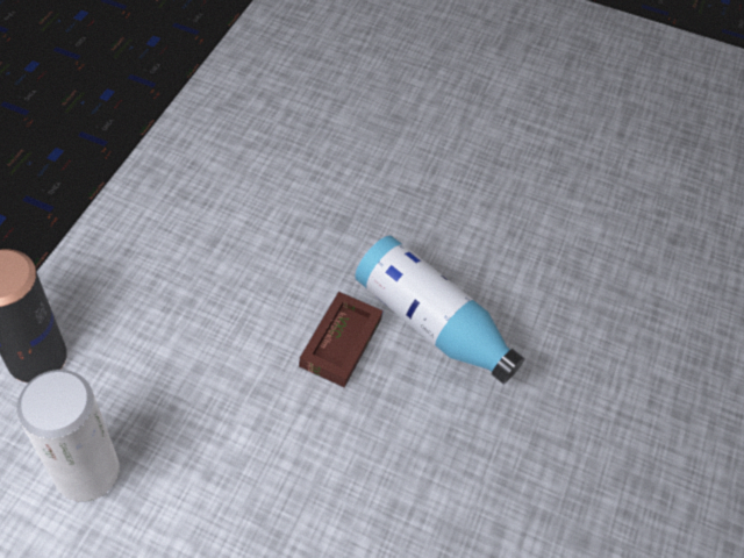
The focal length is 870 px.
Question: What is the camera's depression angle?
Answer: 55°

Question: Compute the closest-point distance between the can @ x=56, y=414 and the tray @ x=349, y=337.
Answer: 0.176 m

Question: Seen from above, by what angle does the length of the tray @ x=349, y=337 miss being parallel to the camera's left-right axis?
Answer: 66°

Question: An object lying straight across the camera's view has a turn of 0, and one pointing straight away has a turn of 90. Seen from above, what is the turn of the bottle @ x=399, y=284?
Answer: 43°

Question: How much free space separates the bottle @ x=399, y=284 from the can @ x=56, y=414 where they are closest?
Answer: 0.266 m

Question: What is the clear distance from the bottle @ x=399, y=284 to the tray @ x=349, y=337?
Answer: 0.006 m

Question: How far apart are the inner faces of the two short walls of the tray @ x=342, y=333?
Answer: 0.063 m

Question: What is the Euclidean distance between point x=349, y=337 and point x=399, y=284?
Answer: 0.067 m

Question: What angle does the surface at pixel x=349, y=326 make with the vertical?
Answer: 90°

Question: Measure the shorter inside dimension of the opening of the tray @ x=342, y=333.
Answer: 0.029 m

